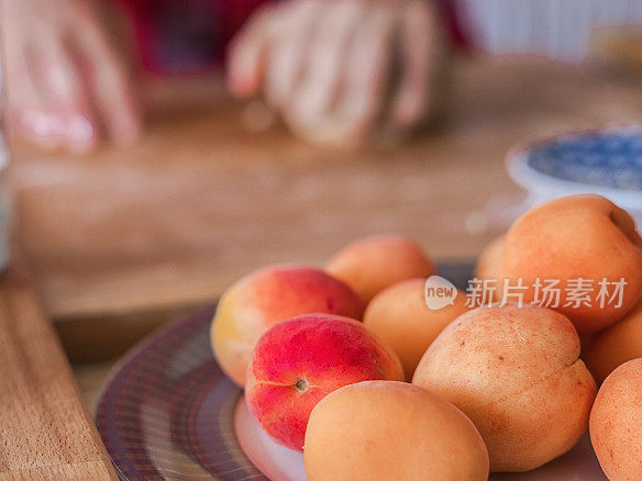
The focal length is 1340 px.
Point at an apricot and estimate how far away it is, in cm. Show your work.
Position in the image: (393, 456)
Edges: (307, 436), (487, 478)
Apparent size = √((487 − 307)² + (478 − 436)²) = 185 px
True size ≈ 5.4 cm
Distance = focal length × true size / apparent size = 1340 × 5.4 / 185 = 39.1 cm
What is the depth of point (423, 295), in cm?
46.9
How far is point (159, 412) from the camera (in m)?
0.487
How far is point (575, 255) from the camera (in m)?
0.433
